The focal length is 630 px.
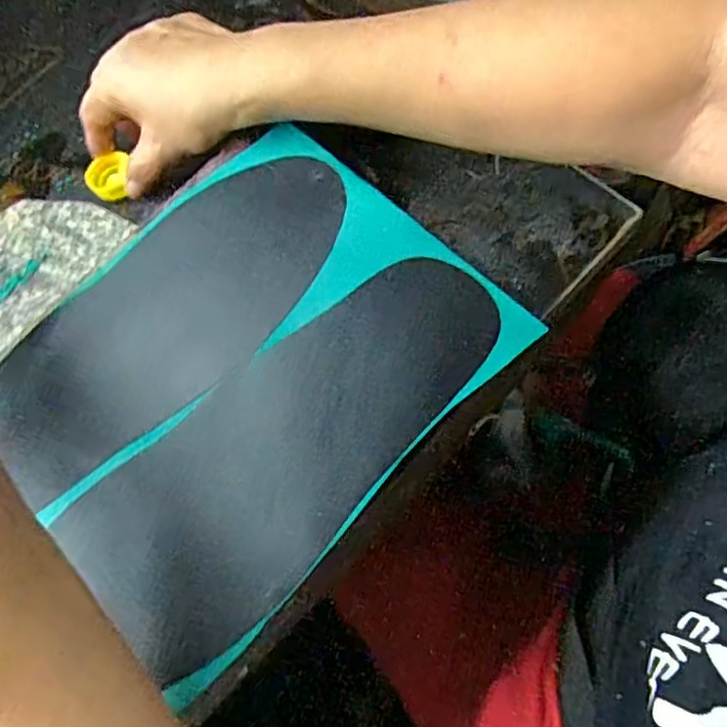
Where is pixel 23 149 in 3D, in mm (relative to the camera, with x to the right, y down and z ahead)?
(-235, -149, 437)

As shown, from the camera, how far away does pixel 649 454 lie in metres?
0.42

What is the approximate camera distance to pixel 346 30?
1.013ft

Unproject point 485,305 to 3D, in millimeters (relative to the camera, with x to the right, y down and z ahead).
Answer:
(58, -28, 302)

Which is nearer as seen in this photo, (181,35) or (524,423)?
(181,35)

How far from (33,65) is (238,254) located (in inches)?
9.88

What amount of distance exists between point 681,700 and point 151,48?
405 millimetres

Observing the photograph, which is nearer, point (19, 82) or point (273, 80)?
point (273, 80)

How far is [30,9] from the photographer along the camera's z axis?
0.49 metres

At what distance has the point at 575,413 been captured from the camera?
17.31 inches

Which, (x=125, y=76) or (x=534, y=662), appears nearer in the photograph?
(x=125, y=76)

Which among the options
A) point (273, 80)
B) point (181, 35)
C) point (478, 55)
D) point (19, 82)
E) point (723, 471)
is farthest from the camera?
point (19, 82)

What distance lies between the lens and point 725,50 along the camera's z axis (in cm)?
23.9

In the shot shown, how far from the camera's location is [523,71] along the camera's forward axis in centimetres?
27.3

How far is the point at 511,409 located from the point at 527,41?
25.0 centimetres

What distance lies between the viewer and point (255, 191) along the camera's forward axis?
35.8 centimetres

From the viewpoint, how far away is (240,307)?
382 millimetres

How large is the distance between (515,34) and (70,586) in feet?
0.93

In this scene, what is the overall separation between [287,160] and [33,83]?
0.25 metres

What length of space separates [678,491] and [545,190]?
209 millimetres

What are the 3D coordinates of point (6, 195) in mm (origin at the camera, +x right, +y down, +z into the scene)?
(-239, -112, 423)

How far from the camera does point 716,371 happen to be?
0.42 meters

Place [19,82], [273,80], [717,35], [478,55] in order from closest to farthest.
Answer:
[717,35] → [478,55] → [273,80] → [19,82]
